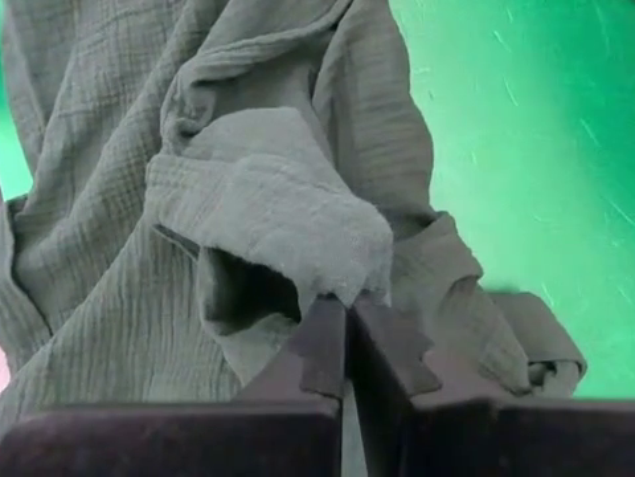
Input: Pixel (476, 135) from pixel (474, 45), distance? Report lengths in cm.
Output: 5.9cm
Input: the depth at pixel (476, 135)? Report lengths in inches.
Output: 11.1in
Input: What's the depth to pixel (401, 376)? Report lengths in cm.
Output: 6.7cm
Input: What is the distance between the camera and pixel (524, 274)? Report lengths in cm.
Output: 27.9cm
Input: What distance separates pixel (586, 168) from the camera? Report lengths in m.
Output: 0.278m
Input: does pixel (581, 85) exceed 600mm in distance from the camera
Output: no
